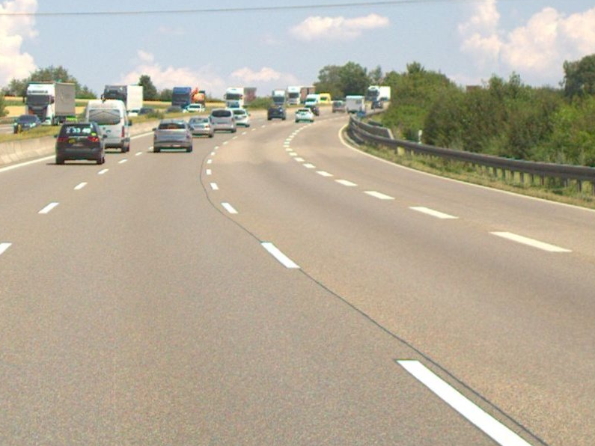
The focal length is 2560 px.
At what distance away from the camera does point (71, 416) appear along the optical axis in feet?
46.0

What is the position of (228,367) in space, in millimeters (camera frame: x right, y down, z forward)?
(-458, 952, 17050)

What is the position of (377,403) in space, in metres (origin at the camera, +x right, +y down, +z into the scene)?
(0.46, 1.03, 14.86)

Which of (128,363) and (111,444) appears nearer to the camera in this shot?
(111,444)

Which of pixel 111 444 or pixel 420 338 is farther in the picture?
pixel 420 338

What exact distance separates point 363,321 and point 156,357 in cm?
382

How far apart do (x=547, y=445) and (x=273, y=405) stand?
7.47 ft

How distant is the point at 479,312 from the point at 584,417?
8352 millimetres

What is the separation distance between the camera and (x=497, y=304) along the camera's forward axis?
23.5m

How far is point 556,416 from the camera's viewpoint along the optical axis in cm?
1439

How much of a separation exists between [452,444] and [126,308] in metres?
9.94

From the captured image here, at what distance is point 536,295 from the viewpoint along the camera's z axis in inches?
980

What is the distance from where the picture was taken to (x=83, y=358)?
57.5 feet

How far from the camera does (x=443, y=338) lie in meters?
19.5

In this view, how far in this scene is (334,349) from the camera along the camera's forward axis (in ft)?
60.8

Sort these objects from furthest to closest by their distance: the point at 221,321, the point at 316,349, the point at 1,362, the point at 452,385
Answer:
the point at 221,321
the point at 316,349
the point at 1,362
the point at 452,385

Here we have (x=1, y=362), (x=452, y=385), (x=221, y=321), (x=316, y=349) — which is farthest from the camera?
(x=221, y=321)

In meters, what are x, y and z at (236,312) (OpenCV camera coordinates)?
(-0.52, 0.76, 22.00)

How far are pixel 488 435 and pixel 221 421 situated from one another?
59.1 inches

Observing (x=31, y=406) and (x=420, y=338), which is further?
(x=420, y=338)

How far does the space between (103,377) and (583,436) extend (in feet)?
12.8

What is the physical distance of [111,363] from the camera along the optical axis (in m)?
17.4

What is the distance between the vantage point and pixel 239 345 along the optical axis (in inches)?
740
